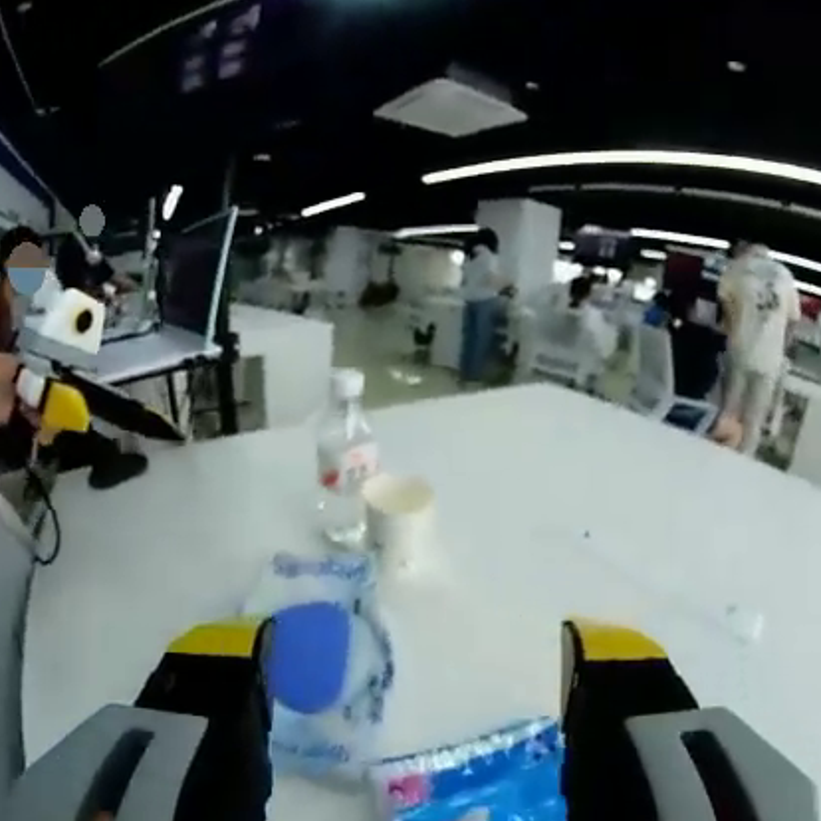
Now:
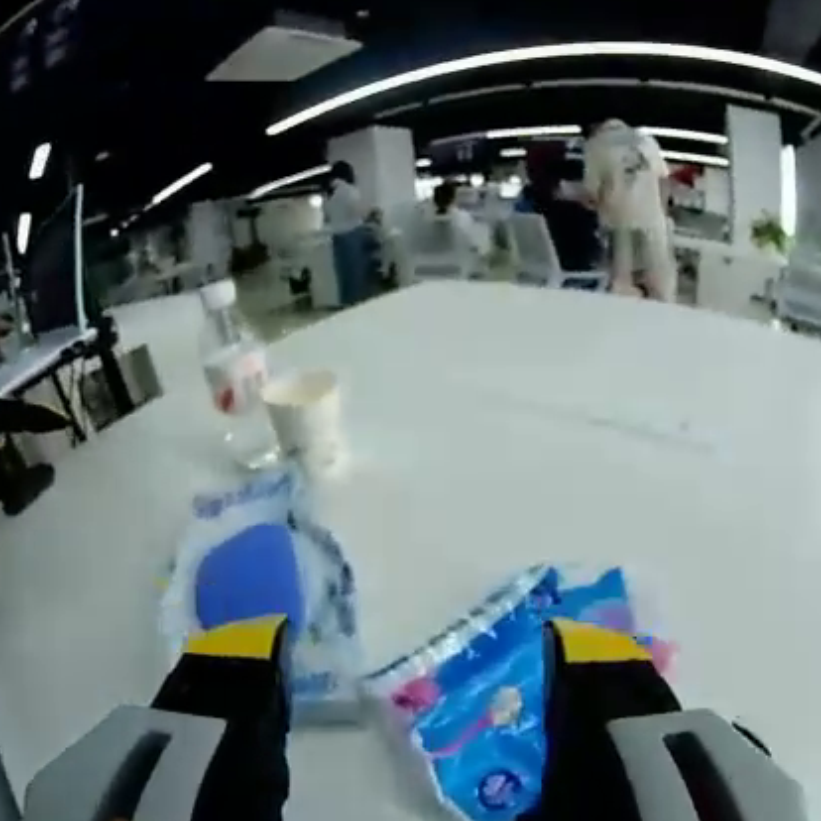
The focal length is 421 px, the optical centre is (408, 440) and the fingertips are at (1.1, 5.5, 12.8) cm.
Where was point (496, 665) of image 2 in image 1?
[484, 786]
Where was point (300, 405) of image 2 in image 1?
[394, 513]
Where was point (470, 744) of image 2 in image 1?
out of view
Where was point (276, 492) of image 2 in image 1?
[352, 577]
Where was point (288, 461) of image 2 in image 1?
[369, 550]
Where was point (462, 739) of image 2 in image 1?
out of view
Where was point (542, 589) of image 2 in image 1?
[543, 738]
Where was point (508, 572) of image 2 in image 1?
[526, 714]
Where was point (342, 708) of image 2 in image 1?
[347, 780]
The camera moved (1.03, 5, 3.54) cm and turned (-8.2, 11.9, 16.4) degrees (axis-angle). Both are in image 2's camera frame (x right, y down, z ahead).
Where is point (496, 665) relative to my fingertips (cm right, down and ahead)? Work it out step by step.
Match in image 1: (484, 786)
Lens distortion: too large to triangulate
Depth by eye ≈ 15.8 cm
Right of the camera ≈ 3.7 cm
Down from the camera ≈ 9.6 cm
From the fingertips = (right, down, depth) - fingertips = (3.7, 9.6, 15.8) - (1.1, 5.5, 12.8) = (2.6, 4.1, 3.0) cm
Between the fingers? no
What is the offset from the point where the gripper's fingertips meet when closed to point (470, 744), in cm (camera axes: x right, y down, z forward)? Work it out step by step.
Match in image 1: out of view, so can't triangulate
Depth by eye ≈ 14.1 cm
Right of the camera ≈ 2.6 cm
Down from the camera ≈ 12.7 cm
From the fingertips = (right, down, depth) - fingertips = (2.6, 12.7, 14.1) - (1.1, 5.5, 12.8) = (1.5, 7.2, 1.3) cm
Between the fingers? no
